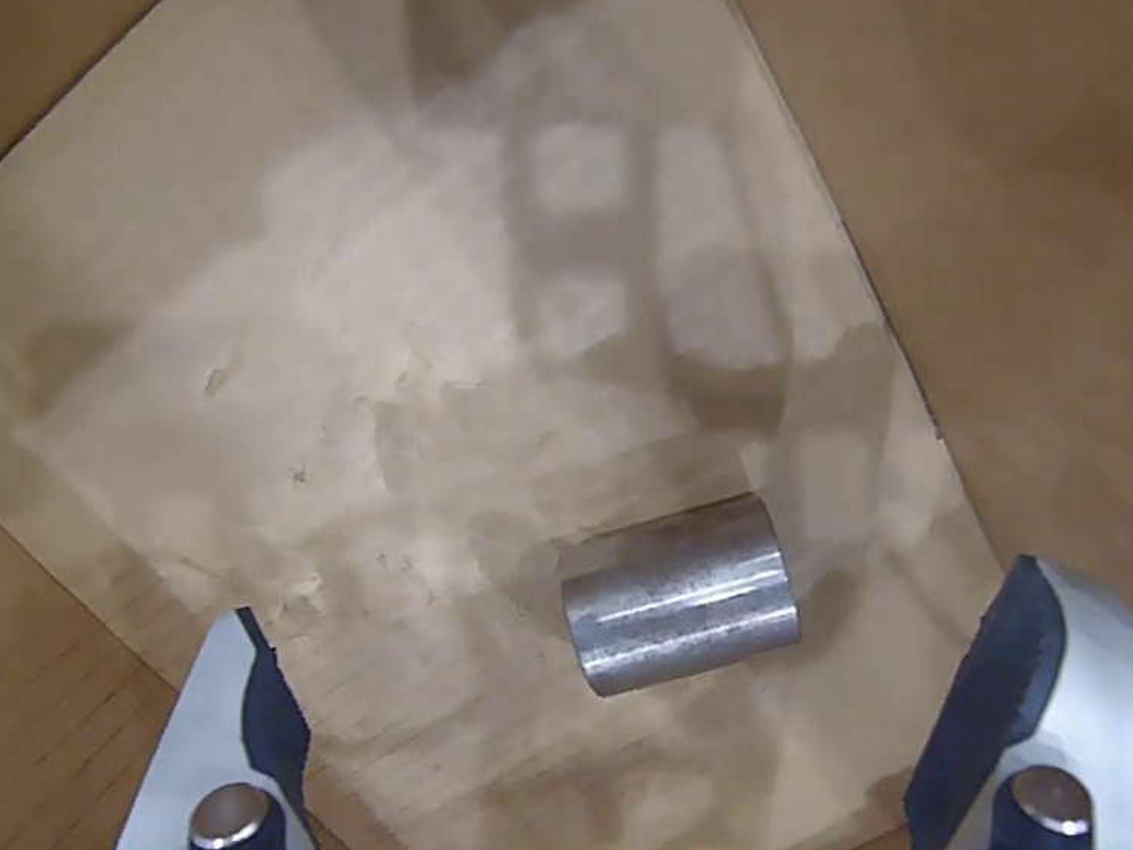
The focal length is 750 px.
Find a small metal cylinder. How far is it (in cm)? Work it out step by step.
Position in the image: (683, 595)
Endpoints: (565, 627), (787, 565)
Apparent span = sqrt((787 - 565)^2 + (627 - 565)^2) = 230 px
True span ≈ 5.7 cm
Depth = focal length * true span / apparent span = 750 * 5.7 / 230 = 18.6 cm
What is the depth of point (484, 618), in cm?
21.6
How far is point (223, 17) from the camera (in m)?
0.16
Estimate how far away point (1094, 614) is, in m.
0.09
